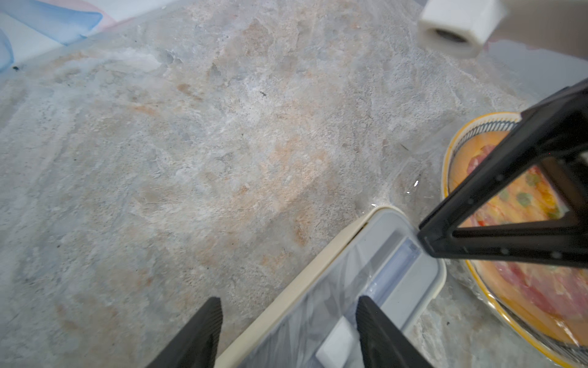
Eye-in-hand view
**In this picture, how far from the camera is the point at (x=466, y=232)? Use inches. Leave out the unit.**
4.5

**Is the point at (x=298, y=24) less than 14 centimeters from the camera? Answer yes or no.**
No

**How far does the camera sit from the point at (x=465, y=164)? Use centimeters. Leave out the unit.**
18.7

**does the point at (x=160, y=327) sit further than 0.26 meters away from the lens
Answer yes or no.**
No

